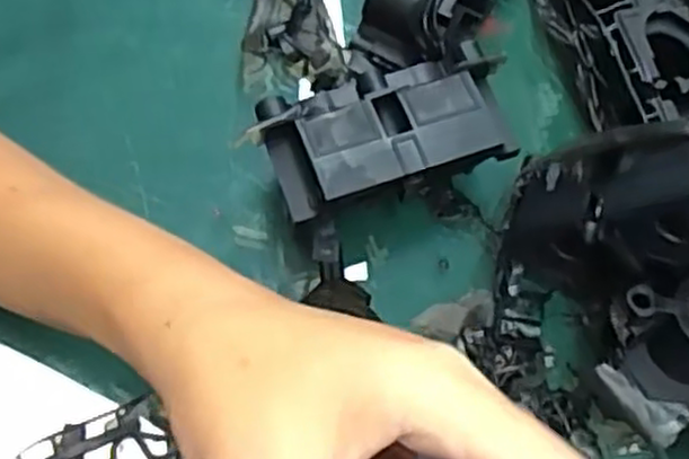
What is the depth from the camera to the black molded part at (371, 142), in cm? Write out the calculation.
Edges: (259, 142), (493, 63)
Real span parallel to the image plane ≈ 10.4 cm
Apparent span = sqrt((493 - 259)^2 + (142 - 63)^2) = 247 px
Focal length ≈ 790 px
Depth = focal length * real span / apparent span = 790 * 10.4 / 247 = 33.3 cm
